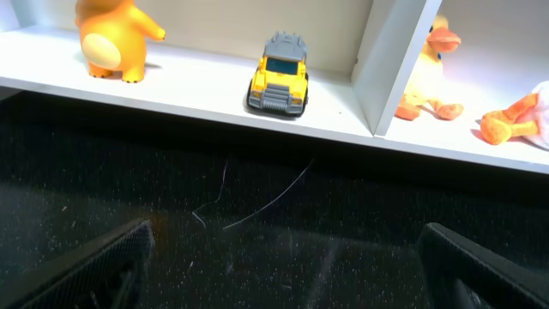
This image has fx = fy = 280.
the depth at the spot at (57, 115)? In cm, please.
42 cm.
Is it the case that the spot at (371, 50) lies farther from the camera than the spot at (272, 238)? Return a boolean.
True
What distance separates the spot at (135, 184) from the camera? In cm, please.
32 cm.
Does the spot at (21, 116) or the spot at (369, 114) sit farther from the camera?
The spot at (21, 116).
